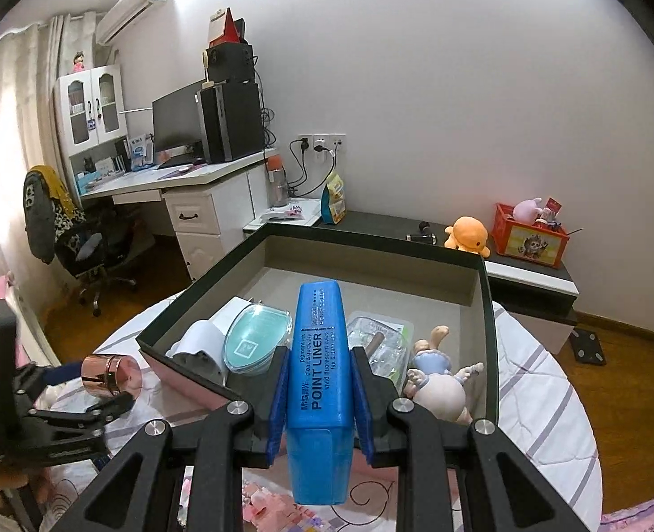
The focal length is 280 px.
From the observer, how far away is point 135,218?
197.8 cm

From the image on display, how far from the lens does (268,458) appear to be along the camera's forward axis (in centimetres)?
5.9

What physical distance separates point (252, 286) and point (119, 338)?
0.618 ft

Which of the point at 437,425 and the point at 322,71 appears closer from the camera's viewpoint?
the point at 437,425

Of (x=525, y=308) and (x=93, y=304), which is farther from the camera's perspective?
(x=93, y=304)

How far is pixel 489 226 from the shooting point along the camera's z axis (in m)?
1.145

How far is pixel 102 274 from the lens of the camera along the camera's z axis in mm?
1620

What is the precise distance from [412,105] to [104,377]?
4.254ft

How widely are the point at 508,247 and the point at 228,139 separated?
4.130 feet

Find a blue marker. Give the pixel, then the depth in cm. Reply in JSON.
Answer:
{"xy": [320, 382], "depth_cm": 9.5}

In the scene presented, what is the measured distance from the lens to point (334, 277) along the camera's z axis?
344 mm

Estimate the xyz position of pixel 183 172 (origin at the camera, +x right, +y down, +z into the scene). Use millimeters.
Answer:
(-639, -433, 1074)

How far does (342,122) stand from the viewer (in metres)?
1.170

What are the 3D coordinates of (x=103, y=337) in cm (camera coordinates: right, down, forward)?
(-133.0, 40.0, 120.4)

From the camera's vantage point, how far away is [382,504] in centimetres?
12.8

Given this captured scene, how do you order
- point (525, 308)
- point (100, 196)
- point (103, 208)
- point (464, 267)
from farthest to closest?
1. point (103, 208)
2. point (100, 196)
3. point (525, 308)
4. point (464, 267)

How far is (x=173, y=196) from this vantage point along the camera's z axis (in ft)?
3.395

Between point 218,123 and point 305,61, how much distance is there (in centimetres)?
51.4
